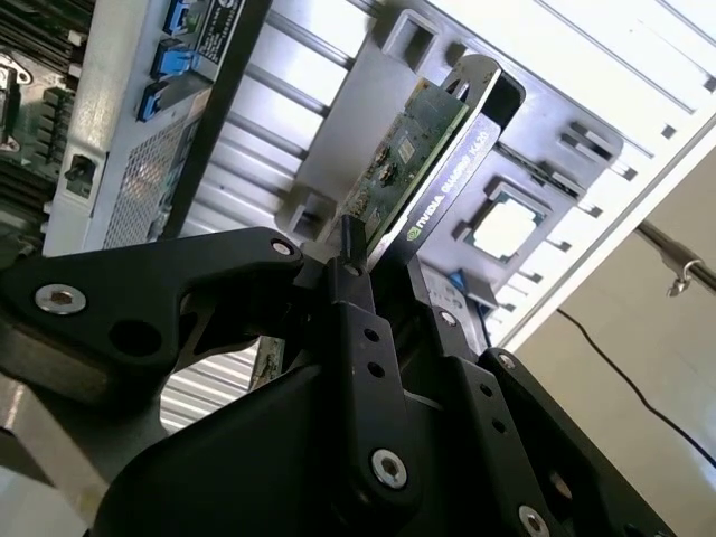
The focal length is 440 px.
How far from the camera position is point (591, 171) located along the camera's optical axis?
14.08 inches

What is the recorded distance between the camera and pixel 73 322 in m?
0.063

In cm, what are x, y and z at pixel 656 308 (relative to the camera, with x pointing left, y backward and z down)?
(-101.8, -149.1, 13.8)

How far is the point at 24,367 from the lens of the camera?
0.061m

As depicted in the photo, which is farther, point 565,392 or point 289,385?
point 565,392

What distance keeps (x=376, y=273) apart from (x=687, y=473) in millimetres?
2533

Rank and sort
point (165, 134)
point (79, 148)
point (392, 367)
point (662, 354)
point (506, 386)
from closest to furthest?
point (392, 367)
point (506, 386)
point (79, 148)
point (165, 134)
point (662, 354)

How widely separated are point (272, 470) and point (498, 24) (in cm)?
33.8

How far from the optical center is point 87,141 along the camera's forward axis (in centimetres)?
18.5

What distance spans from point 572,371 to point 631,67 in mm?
1536

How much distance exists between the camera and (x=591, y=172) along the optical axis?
0.358 m

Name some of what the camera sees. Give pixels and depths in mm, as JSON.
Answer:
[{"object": "gpu", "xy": [424, 157], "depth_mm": 125}]

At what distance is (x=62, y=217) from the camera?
0.203 metres

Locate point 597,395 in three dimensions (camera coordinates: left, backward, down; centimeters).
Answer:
(-93.4, -169.9, 49.5)

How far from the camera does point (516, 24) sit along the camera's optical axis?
0.310 meters

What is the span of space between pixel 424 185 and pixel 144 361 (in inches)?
3.38

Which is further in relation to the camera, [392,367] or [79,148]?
[79,148]

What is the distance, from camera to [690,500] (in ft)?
6.822
